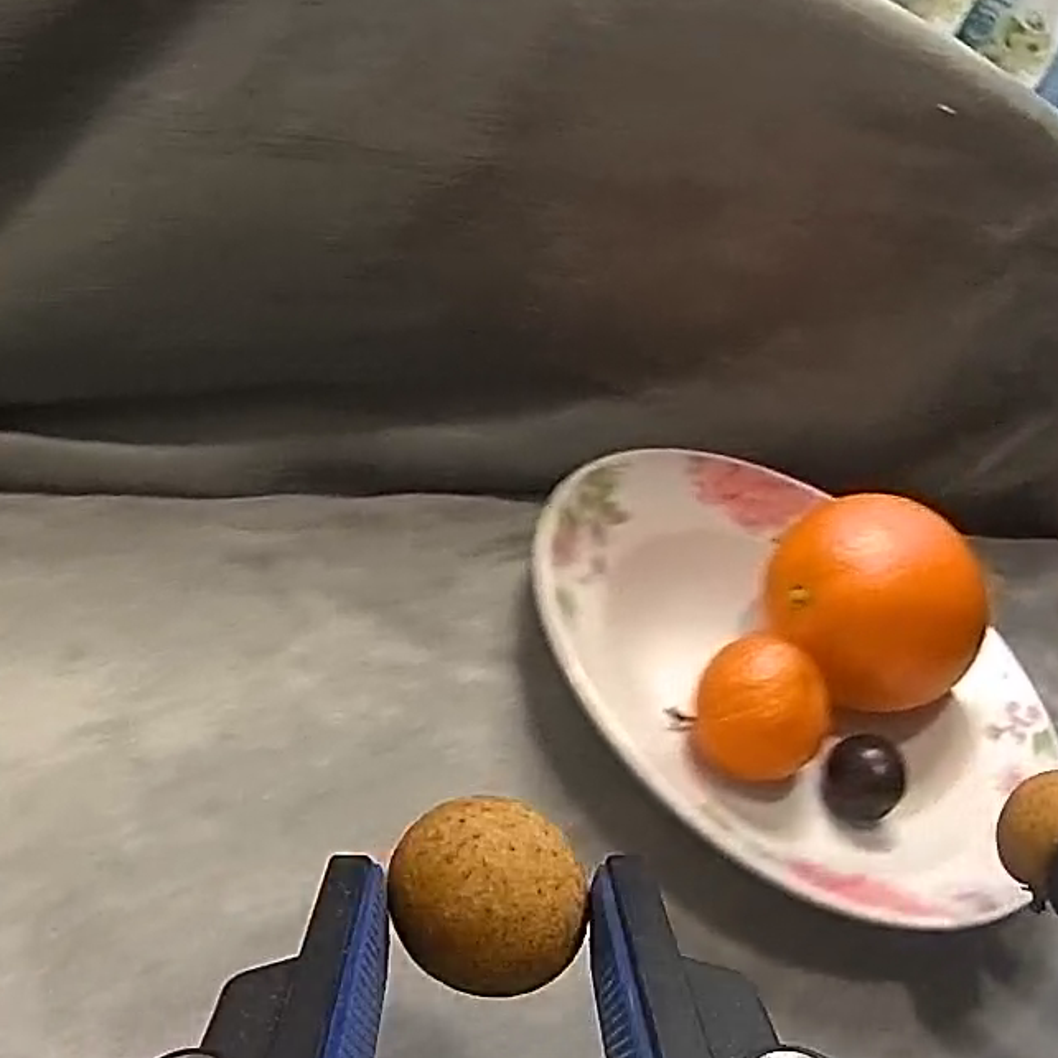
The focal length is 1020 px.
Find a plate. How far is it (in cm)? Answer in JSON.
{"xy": [651, 546], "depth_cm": 30.5}
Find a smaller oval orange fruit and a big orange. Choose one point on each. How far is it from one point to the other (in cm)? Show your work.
Smaller oval orange fruit: pixel (760, 701), depth ≈ 24.8 cm
Big orange: pixel (870, 582), depth ≈ 26.5 cm
Gap in the image plane ≈ 4.8 cm
Depth gap = 26.5 - 24.8 = 1.7 cm
Distance = √(gap in the image plane² + depth gap²) = √(4.8² + 1.7²) = 5.1 cm
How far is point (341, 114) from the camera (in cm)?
21.7
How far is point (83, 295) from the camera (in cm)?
22.8
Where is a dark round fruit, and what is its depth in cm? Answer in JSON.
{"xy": [861, 777], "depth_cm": 25.9}
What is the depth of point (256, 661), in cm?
24.0
